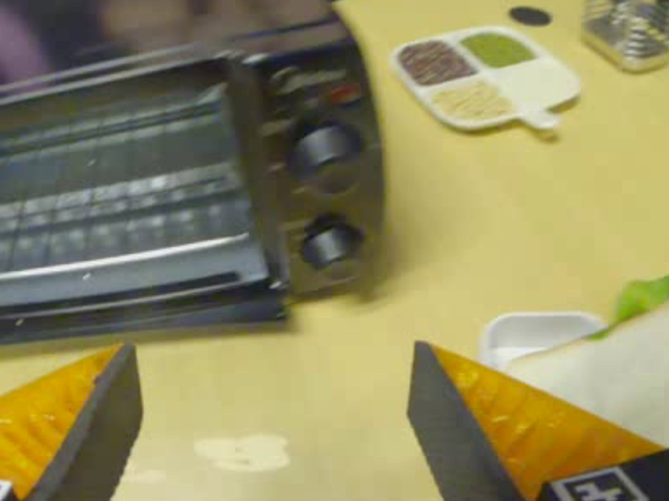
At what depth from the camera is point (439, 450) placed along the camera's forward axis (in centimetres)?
12.3

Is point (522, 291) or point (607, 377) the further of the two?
point (522, 291)

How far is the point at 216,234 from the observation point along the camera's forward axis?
0.347m

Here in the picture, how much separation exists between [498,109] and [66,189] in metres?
0.357

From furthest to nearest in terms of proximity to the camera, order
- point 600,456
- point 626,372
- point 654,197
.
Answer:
1. point 654,197
2. point 626,372
3. point 600,456

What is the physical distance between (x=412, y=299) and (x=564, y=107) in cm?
27.0

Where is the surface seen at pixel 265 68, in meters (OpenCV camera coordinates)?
(-0.026, -0.078, 0.202)

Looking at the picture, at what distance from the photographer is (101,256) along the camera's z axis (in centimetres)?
33.9

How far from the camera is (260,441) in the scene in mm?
284

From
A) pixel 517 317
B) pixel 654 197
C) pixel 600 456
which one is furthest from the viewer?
pixel 654 197

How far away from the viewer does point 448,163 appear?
43.3 cm

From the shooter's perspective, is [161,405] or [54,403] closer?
[54,403]

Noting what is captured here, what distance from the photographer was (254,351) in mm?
324

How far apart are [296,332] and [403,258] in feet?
0.295

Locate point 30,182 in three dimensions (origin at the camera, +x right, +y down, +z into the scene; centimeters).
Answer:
(-23.2, -5.1, 38.8)

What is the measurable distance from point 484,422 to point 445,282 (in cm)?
24.2

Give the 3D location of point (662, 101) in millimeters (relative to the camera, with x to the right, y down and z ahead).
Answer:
(323, -146, 467)

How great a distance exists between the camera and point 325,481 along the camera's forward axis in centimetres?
26.6

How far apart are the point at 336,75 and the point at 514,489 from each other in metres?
0.181

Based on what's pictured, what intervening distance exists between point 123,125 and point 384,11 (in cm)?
38.2

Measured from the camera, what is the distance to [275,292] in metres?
0.321

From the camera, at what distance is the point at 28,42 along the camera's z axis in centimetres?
22.8

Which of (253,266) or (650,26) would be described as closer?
(253,266)
